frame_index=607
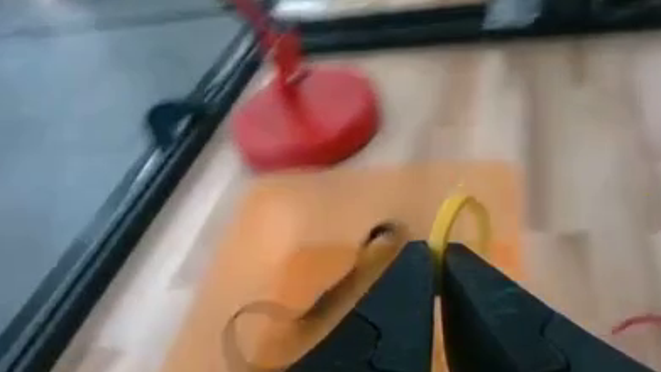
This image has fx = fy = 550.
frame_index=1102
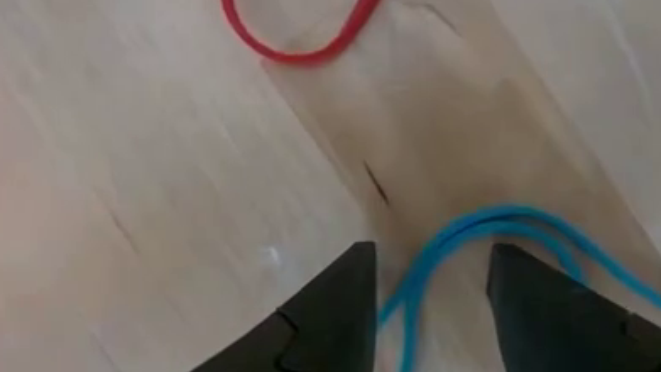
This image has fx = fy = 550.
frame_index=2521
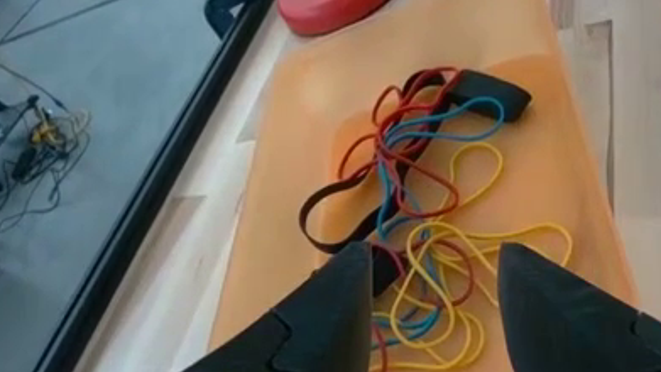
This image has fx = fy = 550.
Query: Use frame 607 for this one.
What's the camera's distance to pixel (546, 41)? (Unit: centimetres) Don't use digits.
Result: fifty-six centimetres
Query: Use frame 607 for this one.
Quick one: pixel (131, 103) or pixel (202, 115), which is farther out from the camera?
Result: pixel (131, 103)
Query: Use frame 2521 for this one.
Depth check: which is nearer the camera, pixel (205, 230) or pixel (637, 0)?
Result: pixel (637, 0)
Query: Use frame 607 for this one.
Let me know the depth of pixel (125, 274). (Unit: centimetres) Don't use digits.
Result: forty-six centimetres
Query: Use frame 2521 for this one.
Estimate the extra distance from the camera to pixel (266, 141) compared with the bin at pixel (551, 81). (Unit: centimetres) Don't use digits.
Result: twelve centimetres
